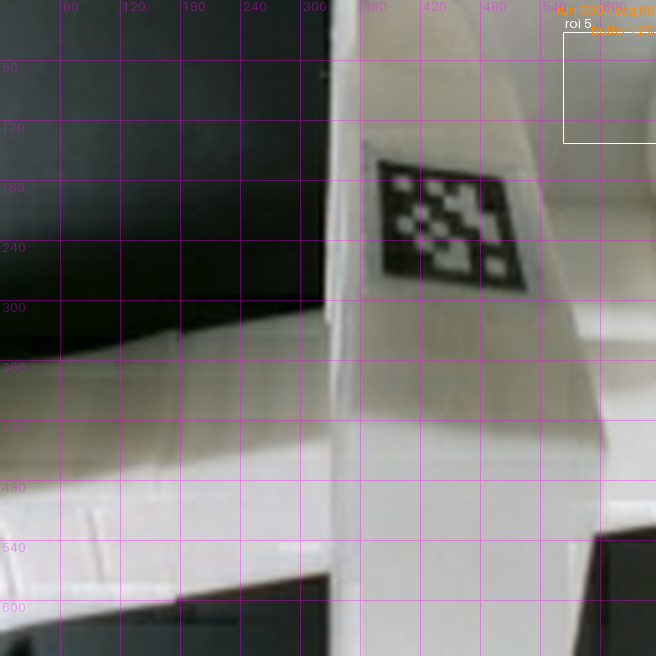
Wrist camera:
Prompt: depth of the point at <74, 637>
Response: 8.9 inches

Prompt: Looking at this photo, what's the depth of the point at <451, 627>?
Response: 4.0 inches

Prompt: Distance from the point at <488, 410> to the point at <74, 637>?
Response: 6.4 inches

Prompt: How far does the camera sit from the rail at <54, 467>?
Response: 6.9 inches

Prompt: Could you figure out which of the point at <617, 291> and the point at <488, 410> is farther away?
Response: The point at <617, 291>

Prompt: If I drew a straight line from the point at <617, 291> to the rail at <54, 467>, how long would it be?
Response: 4.7 inches

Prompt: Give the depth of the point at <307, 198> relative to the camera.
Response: 7.3 inches

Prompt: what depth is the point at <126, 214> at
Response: 7.3 inches

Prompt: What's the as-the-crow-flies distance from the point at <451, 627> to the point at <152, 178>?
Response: 4.2 inches

